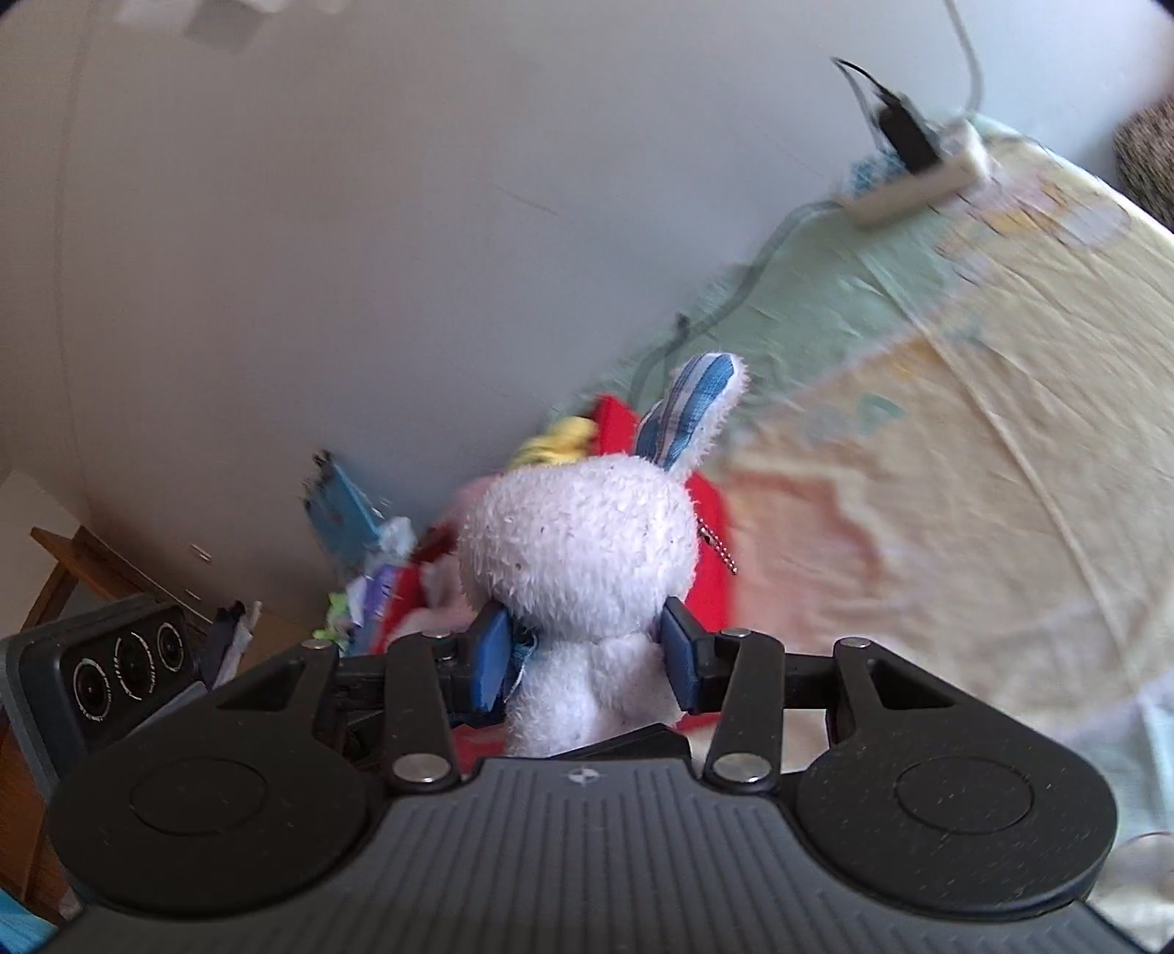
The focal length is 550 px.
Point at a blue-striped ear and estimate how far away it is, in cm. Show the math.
Pixel: (679, 432)
Opposite edges: (667, 394), (721, 427)
Apparent size = sqrt((721 - 667)^2 + (427 - 394)^2) = 63 px
Real size: about 1.9 cm
Depth = focal length * real size / apparent size = 550 * 1.9 / 63 = 16.6 cm
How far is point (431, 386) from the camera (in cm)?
89.6
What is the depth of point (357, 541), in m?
1.077
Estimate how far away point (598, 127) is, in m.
0.562
